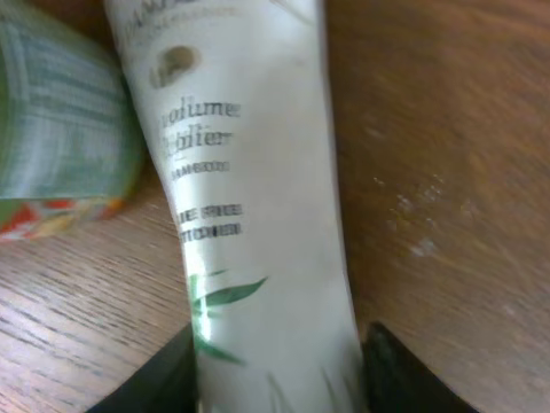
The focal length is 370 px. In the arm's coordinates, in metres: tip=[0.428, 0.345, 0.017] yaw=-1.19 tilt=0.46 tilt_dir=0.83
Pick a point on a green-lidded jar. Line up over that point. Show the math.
Green-lidded jar: pixel (32, 143)
Spot straight below the gripper: (282, 341)
Gap right in the picture ≈ -0.050 m
Gap up in the picture ≈ 0.048 m
Picture right, in the arm's axes = (cos(yaw), sin(yaw)) = (cos(-1.19), sin(-1.19)) = (0.372, -0.928)
Picture up, in the arm's axes = (-sin(yaw), cos(yaw)) = (0.928, 0.372)
Move = gap right × picture right + gap up × picture up = -0.050 × (0.372, -0.928) + 0.048 × (0.928, 0.372) = (0.026, 0.064) m
Goal = tip + move = (0.428, 0.345) + (0.026, 0.064) = (0.454, 0.409) m
Length of the move = √(0.026² + 0.064²) = 0.069 m
Lined up before the move (within 0.02 m)? 0.069 ≥ 0.02, so no
